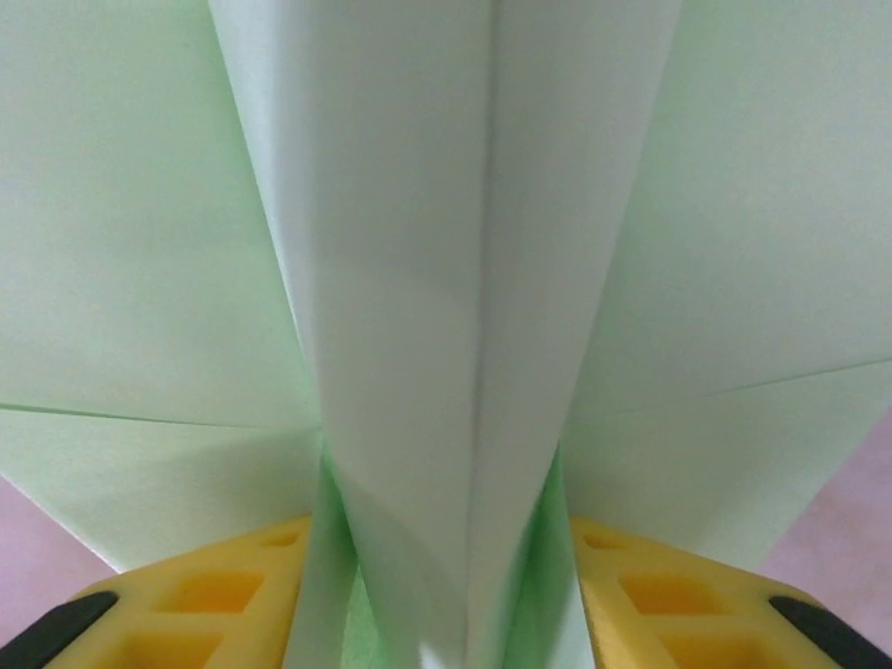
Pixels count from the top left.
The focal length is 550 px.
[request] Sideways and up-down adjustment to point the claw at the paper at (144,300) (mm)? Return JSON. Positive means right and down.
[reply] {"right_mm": -47, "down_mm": -40}
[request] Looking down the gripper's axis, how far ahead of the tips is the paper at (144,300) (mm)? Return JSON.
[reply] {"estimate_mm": 10}
